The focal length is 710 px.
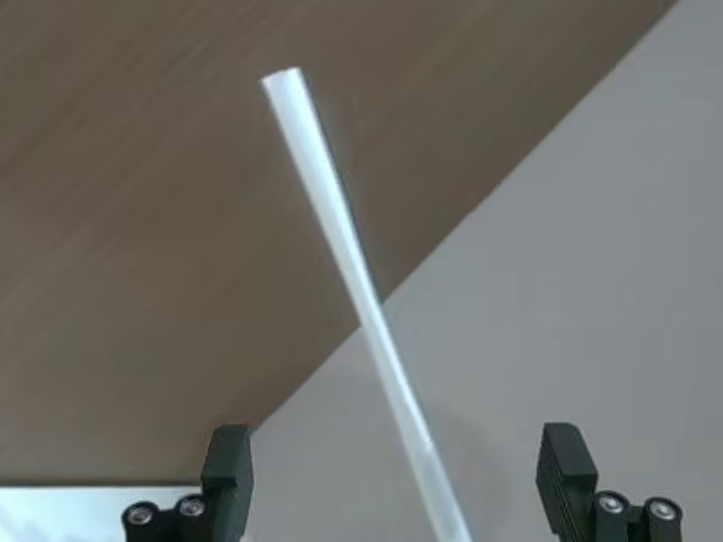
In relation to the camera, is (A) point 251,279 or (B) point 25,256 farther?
(A) point 251,279

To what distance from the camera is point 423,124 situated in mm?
597

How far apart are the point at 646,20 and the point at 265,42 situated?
48.6cm

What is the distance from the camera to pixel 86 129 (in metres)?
0.35

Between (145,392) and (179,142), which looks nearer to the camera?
(179,142)

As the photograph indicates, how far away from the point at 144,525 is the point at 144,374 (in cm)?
42.3

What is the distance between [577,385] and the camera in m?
0.64

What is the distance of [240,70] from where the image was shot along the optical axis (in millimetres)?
407

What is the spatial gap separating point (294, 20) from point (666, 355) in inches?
16.99

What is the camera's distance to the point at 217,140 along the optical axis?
43.2 centimetres

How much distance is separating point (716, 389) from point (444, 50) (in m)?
0.37

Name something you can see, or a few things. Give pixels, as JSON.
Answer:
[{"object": "straw", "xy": [371, 317]}]

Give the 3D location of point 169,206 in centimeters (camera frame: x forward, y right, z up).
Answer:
(44.2, -12.0, 4.0)

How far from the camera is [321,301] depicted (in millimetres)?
692

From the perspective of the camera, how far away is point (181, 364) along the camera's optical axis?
0.59 metres

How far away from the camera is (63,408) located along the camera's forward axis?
1.673ft

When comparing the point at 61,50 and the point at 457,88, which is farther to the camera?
the point at 457,88

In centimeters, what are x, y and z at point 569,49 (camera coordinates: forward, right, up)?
(68.9, 20.2, 21.5)
